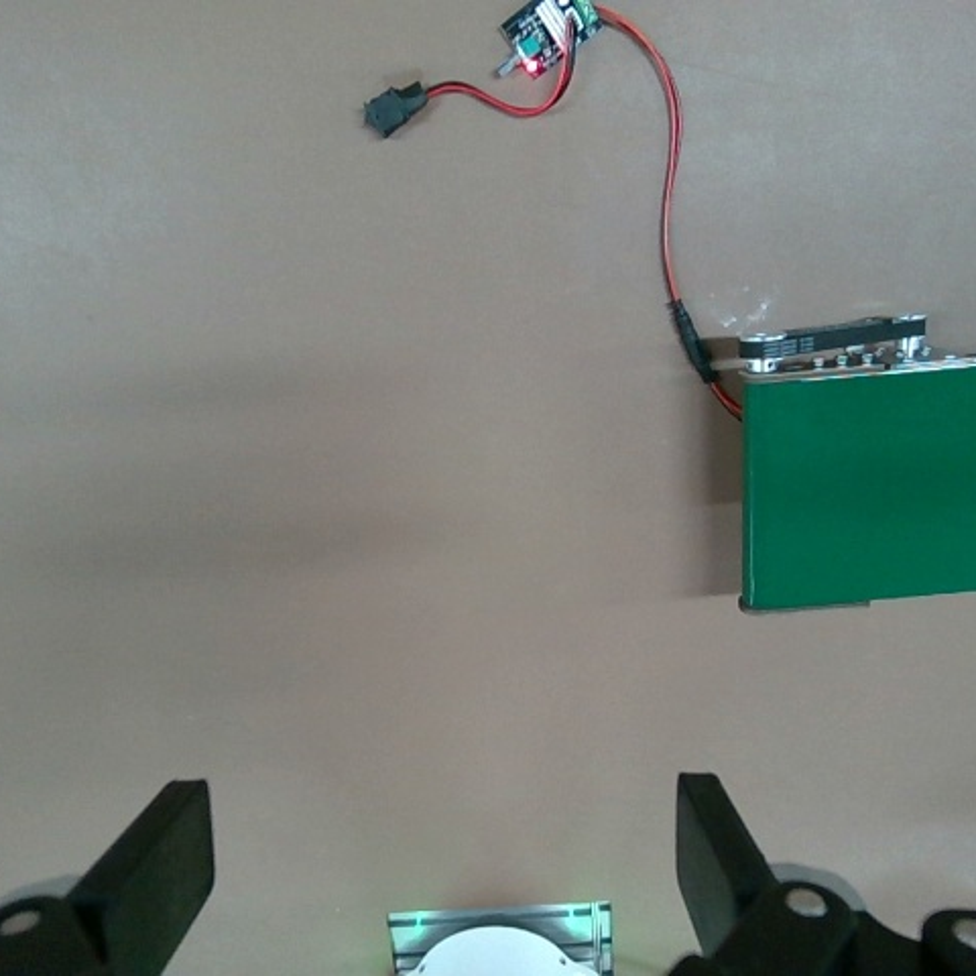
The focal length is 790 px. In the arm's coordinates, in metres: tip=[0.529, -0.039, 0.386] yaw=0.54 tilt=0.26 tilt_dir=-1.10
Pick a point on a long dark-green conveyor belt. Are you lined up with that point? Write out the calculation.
Long dark-green conveyor belt: at (940, 478)
Going straight down, the gripper lands at: (491, 392)
Offset right in the picture ≈ 0.279 m
Offset up in the picture ≈ -0.045 m
Picture right, in the arm's axes = (cos(yaw), sin(yaw)) = (cos(0.54), sin(0.54)) = (0.858, 0.514)
Picture up, in the arm's axes = (-sin(yaw), cos(yaw)) = (-0.514, 0.858)
Move = offset right × picture right + offset up × picture up = 0.279 × (0.858, 0.514) + (-0.045) × (-0.514, 0.858) = (0.263, 0.105) m
Goal = tip + move = (0.529, -0.039) + (0.263, 0.105) = (0.792, 0.066) m
Length of the move = √(0.263² + 0.105²) = 0.283 m
Lined up (within 0.02 m)? 0.283 ≥ 0.02, so no
